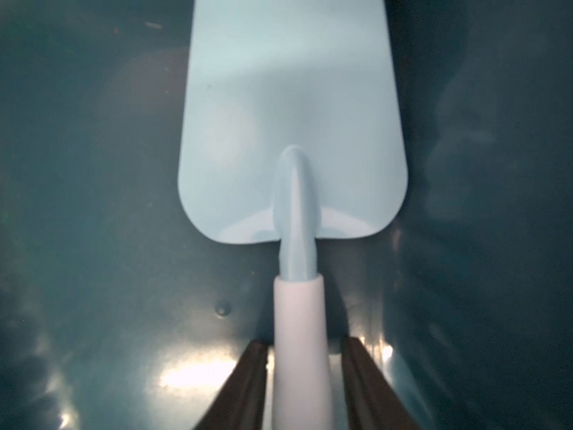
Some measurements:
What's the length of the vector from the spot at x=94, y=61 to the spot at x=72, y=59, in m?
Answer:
Approx. 0.007 m.
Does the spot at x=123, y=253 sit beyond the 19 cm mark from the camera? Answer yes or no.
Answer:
No.
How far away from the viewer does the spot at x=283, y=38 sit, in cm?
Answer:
Approx. 7.9 cm.
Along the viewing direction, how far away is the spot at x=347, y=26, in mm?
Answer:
Approx. 79 mm.
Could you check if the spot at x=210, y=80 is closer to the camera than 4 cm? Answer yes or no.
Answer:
No.
